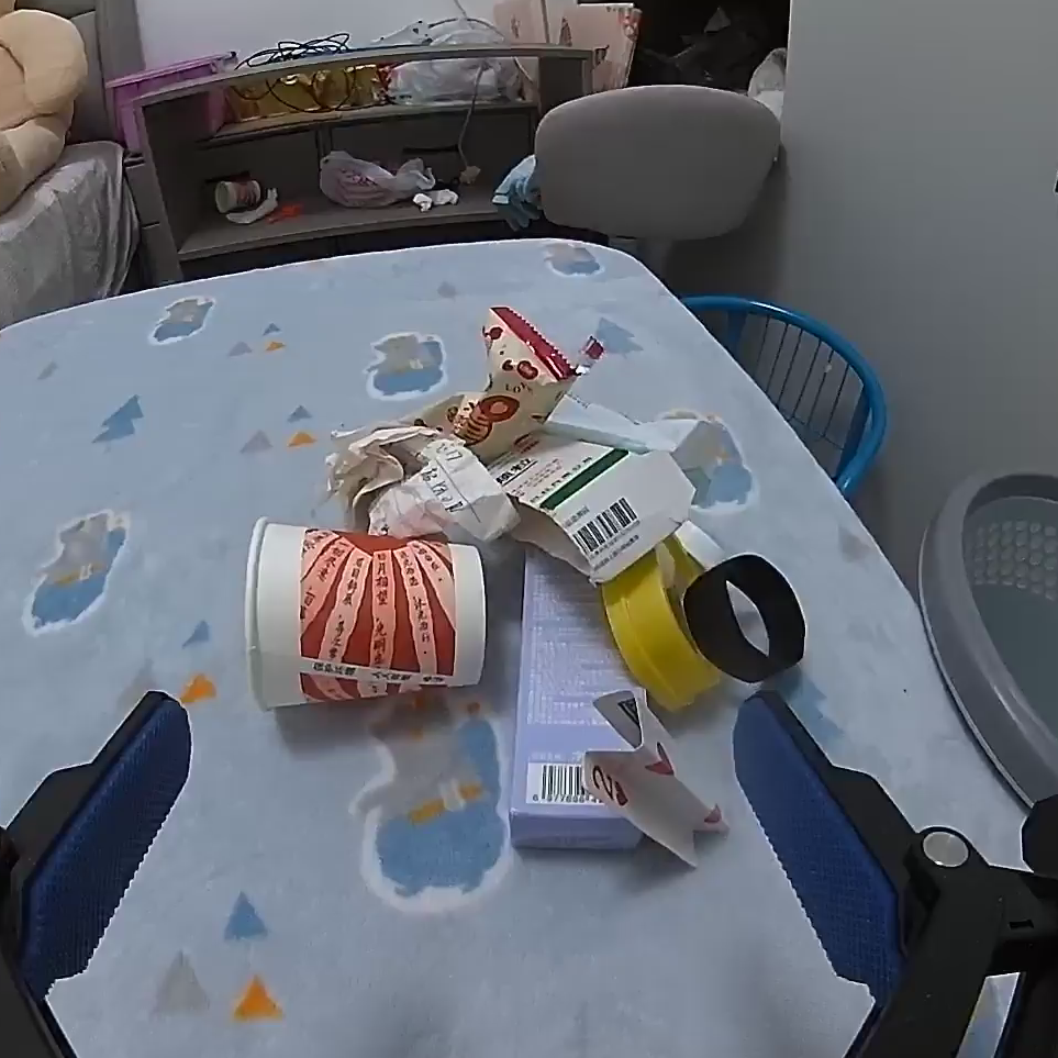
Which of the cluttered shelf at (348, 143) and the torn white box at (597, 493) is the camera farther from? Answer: The cluttered shelf.
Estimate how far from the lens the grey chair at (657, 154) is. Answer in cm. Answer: Approximately 73.8 cm.
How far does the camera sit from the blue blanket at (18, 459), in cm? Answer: Approximately 38.9 cm.
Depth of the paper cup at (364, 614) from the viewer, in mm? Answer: Approximately 219 mm.
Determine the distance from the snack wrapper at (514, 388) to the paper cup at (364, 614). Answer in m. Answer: Approximately 0.100 m.
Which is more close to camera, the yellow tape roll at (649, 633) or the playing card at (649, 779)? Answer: The playing card.
